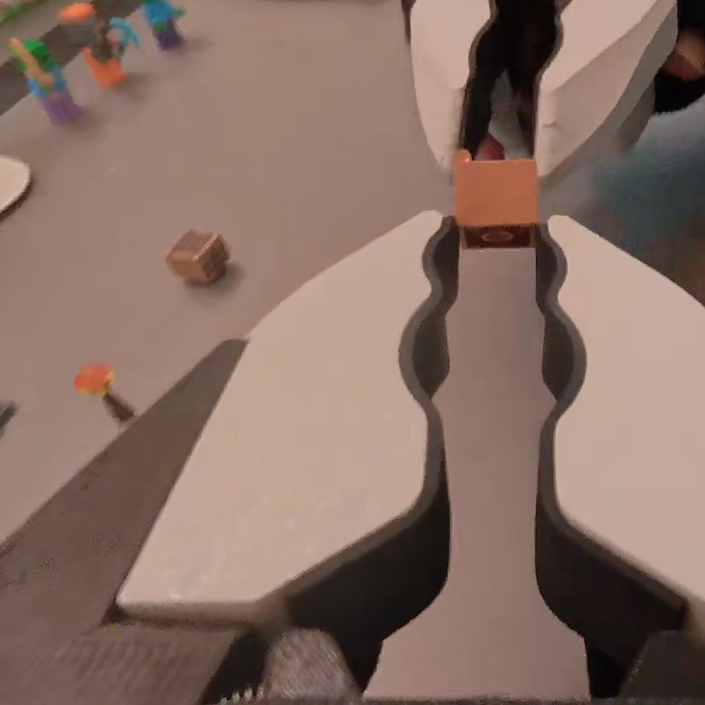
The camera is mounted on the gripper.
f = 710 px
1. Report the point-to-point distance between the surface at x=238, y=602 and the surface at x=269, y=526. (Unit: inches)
0.3 inches
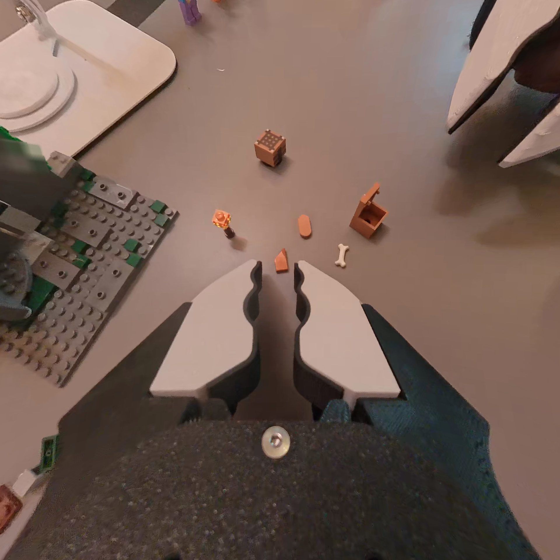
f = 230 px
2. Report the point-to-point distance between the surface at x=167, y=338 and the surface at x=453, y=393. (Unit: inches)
3.4 inches
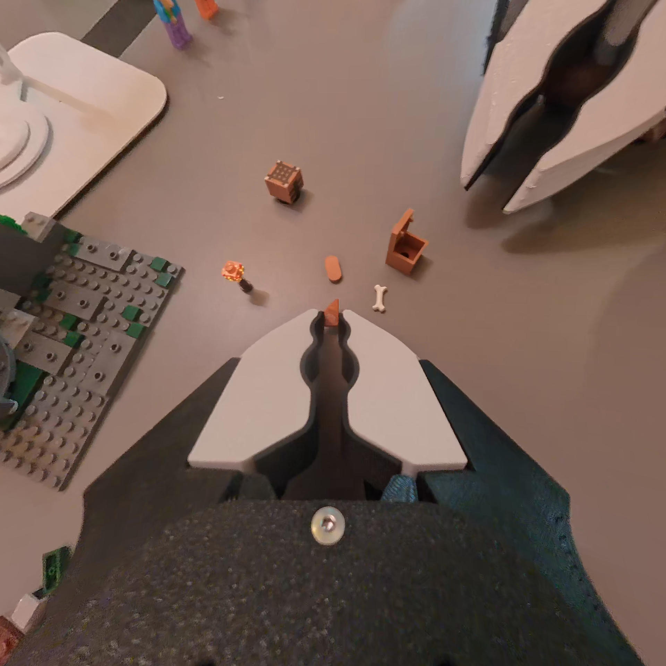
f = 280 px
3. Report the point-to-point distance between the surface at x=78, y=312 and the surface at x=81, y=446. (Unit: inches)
2.9 inches
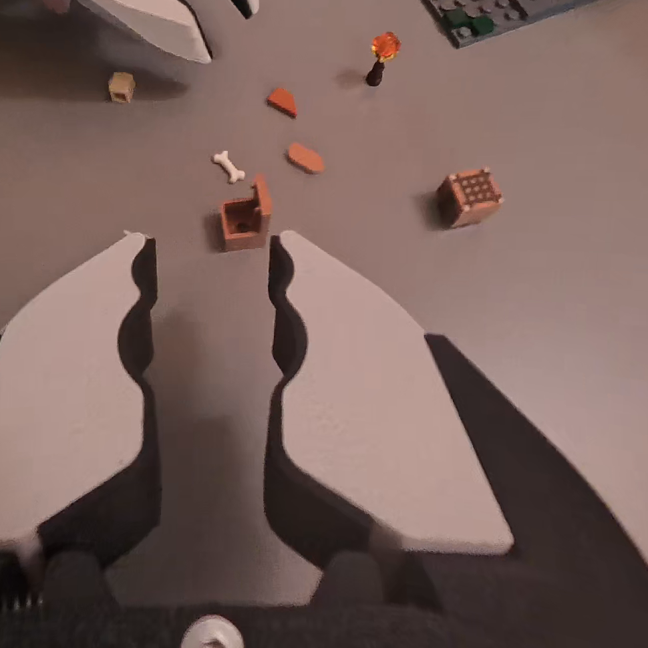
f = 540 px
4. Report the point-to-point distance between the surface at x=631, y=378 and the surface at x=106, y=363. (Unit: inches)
7.6 inches
